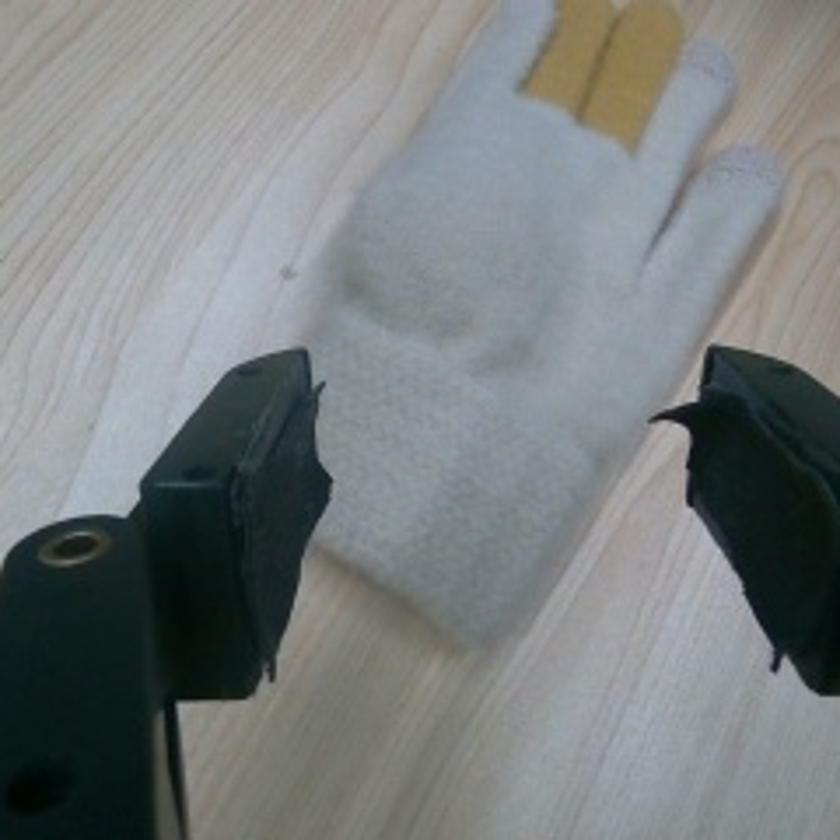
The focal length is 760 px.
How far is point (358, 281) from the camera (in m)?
0.178
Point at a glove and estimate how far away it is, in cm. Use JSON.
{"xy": [523, 271], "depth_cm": 18.9}
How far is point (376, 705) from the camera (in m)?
0.165
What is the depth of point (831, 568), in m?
0.076
